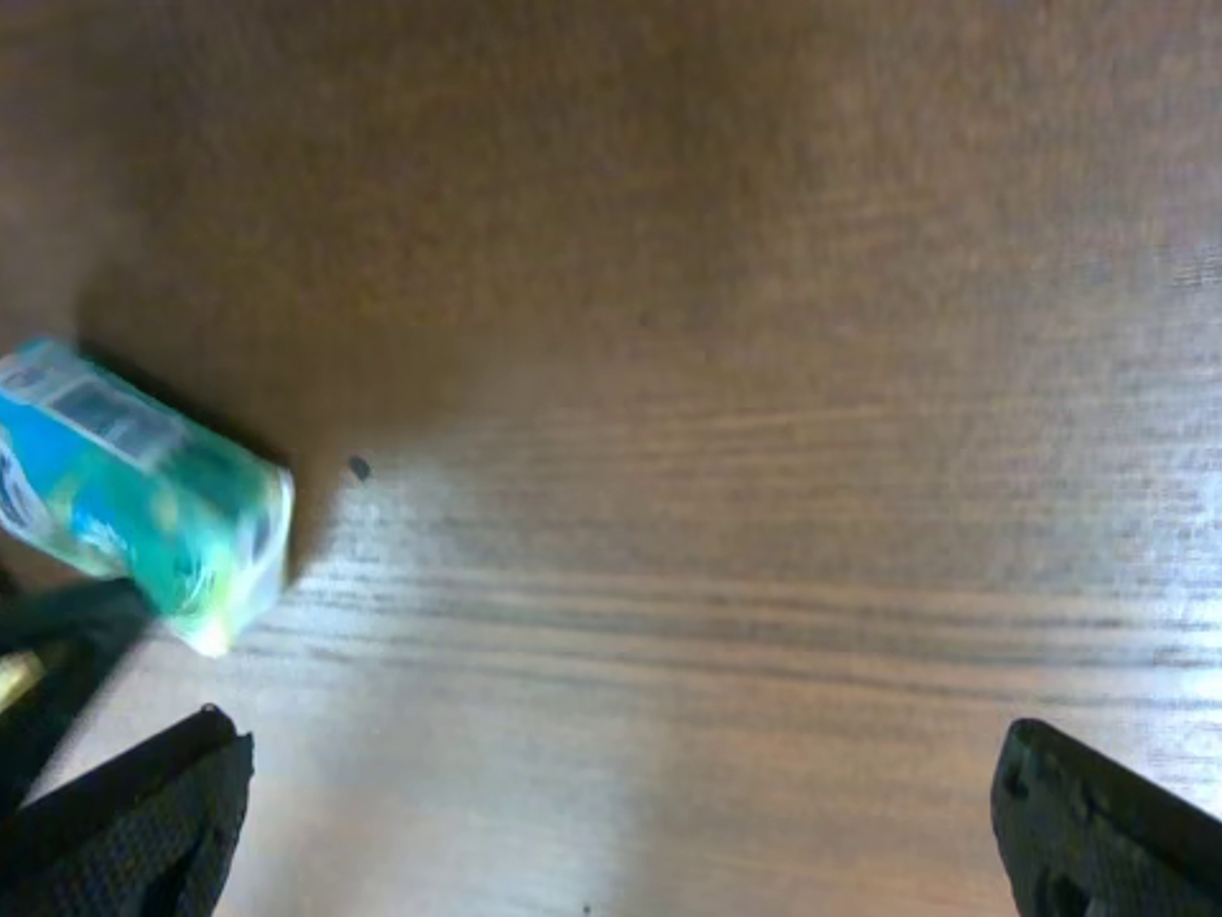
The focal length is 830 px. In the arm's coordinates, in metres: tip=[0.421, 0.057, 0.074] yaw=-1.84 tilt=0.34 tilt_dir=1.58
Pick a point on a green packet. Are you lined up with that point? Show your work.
Green packet: at (123, 487)
Going straight down, the gripper lands at: (752, 442)
Offset right in the image ~ -0.138 m
Offset up in the image ~ -0.025 m
Image right, in the arm's axes = (cos(yaw), sin(yaw)) = (cos(-1.84), sin(-1.84)) = (-0.266, -0.964)
Image up, in the arm's axes = (-sin(yaw), cos(yaw)) = (0.964, -0.266)
Move = offset right * image right + offset up * image up = -0.138 * (-0.266, -0.964) + (-0.025) * (0.964, -0.266) = (0.013, 0.140) m
Target = tip + move = (0.421, 0.057) + (0.013, 0.140) = (0.434, 0.197) m
Distance to move = sqrt(0.013**2 + 0.140**2) = 0.141 m
Lined up (within 0.02 m)? 0.141 >= 0.02, so no
